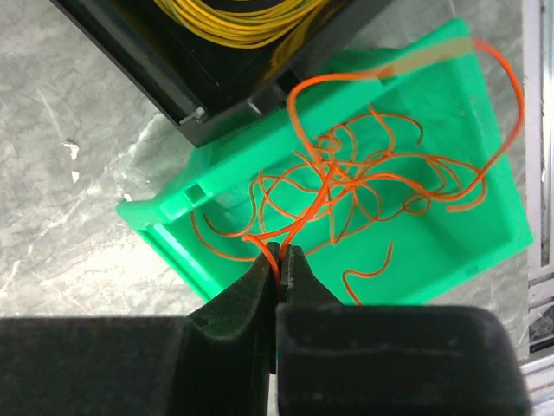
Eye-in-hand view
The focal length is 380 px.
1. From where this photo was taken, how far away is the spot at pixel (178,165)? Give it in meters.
0.230 m from the camera.
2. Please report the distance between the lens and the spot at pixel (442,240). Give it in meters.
Its depth is about 0.207 m.
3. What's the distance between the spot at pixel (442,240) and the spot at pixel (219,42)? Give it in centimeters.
They're about 16.0 cm apart.
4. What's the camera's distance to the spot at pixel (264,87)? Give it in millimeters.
140 mm, roughly.
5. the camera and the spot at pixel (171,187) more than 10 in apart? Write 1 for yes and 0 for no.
0
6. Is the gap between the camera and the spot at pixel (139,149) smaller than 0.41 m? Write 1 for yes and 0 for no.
1
